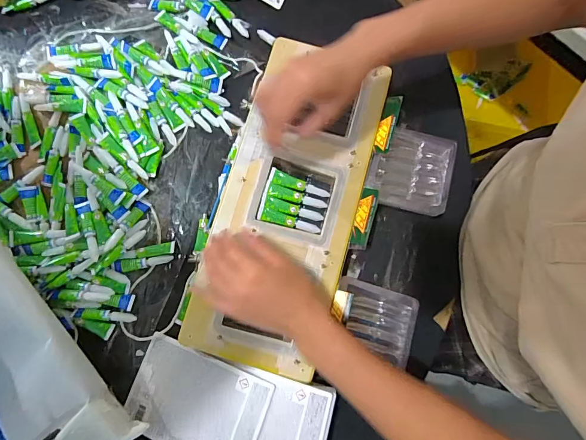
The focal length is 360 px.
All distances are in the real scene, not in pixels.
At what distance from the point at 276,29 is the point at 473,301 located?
0.469m

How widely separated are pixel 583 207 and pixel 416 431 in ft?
0.716

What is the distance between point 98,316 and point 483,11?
541 mm

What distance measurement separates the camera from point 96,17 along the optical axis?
1.688ft

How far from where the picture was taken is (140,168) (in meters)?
0.466

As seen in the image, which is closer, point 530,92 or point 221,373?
point 221,373

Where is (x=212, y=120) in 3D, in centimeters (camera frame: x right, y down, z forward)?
(-11.5, -14.0, 50.0)

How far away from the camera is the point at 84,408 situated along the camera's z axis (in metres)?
0.355

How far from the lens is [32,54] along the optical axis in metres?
0.500

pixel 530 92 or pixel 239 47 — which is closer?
pixel 239 47

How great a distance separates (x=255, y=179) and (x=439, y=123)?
290 mm

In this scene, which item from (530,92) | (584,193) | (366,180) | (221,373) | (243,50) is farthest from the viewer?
(530,92)

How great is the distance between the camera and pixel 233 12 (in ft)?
1.733

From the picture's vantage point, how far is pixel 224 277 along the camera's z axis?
1.198 ft

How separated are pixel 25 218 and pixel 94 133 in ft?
0.476

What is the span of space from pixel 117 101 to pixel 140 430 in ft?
1.352

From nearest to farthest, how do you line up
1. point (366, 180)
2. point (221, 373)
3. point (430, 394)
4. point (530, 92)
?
point (430, 394) → point (221, 373) → point (366, 180) → point (530, 92)

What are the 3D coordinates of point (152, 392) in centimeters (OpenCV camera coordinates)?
(-17.3, 21.2, 42.5)

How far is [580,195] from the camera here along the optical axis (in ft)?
0.852

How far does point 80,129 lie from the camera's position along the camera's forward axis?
458 mm

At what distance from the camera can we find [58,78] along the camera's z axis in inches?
18.61

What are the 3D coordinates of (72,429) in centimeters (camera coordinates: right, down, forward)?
(-22.3, 21.1, 34.2)

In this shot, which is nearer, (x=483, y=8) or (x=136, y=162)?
(x=483, y=8)
